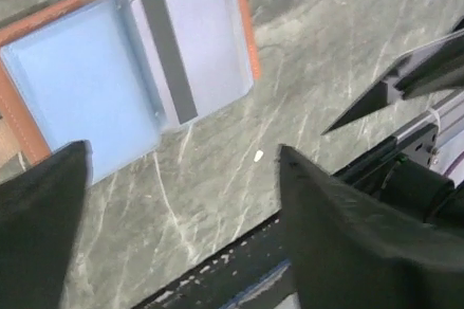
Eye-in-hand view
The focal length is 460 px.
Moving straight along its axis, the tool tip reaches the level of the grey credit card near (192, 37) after 11.2 centimetres.
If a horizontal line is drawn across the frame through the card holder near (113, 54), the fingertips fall below it.
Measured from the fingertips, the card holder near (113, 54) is 10.9 centimetres away.
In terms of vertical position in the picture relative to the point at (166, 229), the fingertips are further up.
